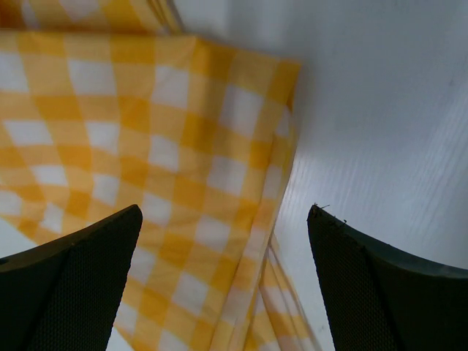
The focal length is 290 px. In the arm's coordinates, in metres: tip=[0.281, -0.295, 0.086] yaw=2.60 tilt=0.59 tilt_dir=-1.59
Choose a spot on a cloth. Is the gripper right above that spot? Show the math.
Cloth: pixel (172, 126)
Spot straight below the gripper: (250, 175)
Error right in the image: about -0.057 m
Error up in the image: about 0.030 m
Image right, in the arm's axes = (cos(yaw), sin(yaw)) = (cos(2.60), sin(2.60)) = (-0.857, 0.516)
Image up, in the arm's axes = (-sin(yaw), cos(yaw)) = (-0.516, -0.857)
Move = error right * image right + error up * image up = -0.057 * (-0.857, 0.516) + 0.030 * (-0.516, -0.857) = (0.033, -0.055) m
Target = tip + move = (0.281, -0.295) + (0.033, -0.055) = (0.314, -0.350) m
Length of the move = sqrt(0.033^2 + (-0.055)^2) = 0.064 m
Lined up (within 0.02 m)? 0.064 >= 0.02, so no
